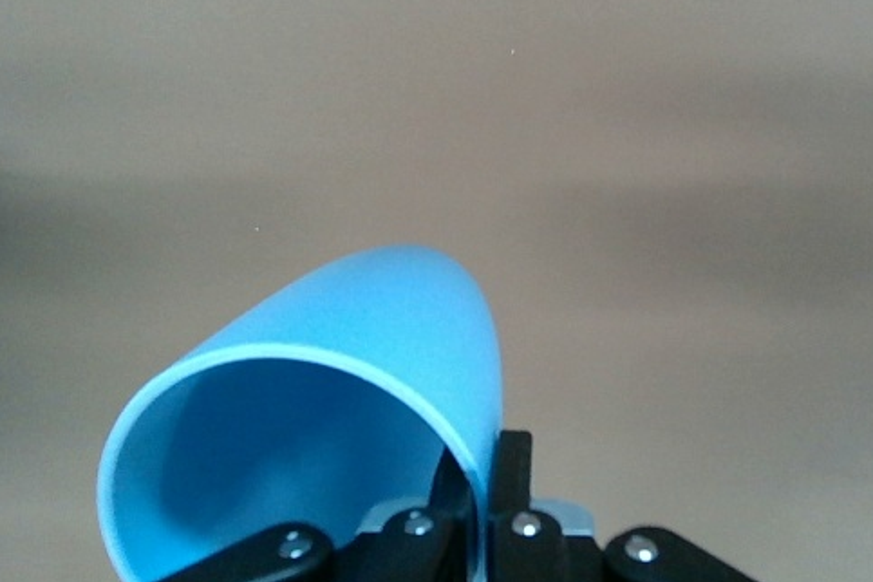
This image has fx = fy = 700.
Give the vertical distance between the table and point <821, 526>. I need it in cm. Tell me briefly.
Its height is 0.0 centimeters.
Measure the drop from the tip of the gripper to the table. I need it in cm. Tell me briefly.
I'd estimate 28.8 centimeters.
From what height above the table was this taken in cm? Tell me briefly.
It's 41.7 centimeters up.
